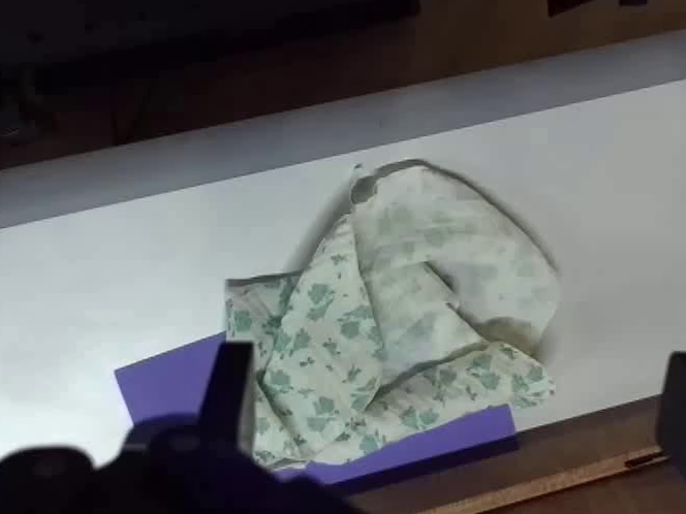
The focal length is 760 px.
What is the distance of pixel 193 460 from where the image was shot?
109mm

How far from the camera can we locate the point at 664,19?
1.324m

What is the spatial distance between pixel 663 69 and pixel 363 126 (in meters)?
0.221

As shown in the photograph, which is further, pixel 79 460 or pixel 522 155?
pixel 522 155

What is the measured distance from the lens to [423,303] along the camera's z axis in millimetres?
513

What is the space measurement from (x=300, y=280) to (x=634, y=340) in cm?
27.6

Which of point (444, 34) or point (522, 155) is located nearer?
point (522, 155)

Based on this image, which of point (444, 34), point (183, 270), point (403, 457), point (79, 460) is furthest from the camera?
point (444, 34)

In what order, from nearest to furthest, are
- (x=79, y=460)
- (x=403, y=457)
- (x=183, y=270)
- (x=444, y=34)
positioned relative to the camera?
(x=79, y=460) < (x=183, y=270) < (x=403, y=457) < (x=444, y=34)

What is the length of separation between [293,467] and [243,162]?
213 mm

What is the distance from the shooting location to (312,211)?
51.3 cm

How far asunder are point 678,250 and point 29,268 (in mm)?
465

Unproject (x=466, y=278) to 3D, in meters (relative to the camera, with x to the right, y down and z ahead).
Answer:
(0.085, 0.015, 0.524)

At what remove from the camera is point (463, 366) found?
523mm

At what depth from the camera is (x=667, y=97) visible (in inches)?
21.77

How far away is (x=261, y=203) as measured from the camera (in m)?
0.504

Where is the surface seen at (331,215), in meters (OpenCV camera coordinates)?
(-0.008, -0.028, 0.516)

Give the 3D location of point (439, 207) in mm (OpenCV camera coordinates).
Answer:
(65, -33, 516)

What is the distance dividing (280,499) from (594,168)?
508 mm

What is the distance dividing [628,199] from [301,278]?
0.842 feet

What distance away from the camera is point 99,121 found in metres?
1.132

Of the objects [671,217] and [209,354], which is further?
[671,217]

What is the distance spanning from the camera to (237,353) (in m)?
0.150
